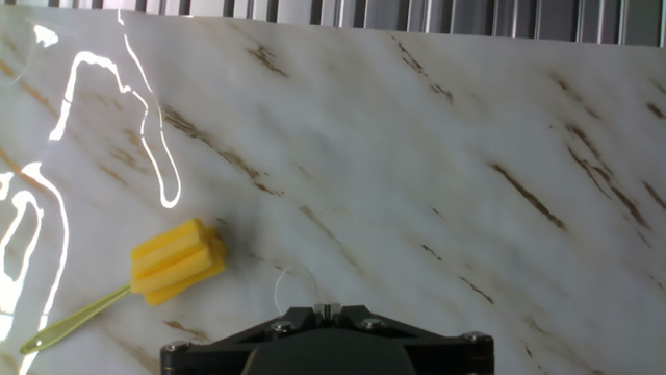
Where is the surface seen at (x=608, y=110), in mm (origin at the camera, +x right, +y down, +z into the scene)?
(248, -66, 430)

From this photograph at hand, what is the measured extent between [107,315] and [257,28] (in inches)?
11.43

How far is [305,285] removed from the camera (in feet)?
1.392

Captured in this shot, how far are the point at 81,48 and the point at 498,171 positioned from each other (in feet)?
1.294

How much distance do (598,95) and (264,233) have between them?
329 mm

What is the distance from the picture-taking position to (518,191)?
1.403 feet

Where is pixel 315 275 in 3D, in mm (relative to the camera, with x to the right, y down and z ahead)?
(-18, 83, 425)

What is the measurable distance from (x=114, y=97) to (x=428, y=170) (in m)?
0.291

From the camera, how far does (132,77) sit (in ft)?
1.402

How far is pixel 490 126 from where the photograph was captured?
1.409 feet

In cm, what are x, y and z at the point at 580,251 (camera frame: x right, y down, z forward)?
(22.0, 6.2, 42.6)

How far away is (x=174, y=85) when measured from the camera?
42.8cm

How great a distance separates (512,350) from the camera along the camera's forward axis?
423 millimetres

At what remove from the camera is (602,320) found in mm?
424

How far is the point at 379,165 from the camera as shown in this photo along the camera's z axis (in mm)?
428

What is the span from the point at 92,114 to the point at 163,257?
15.4 centimetres

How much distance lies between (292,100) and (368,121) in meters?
0.072

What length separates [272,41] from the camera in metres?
0.429
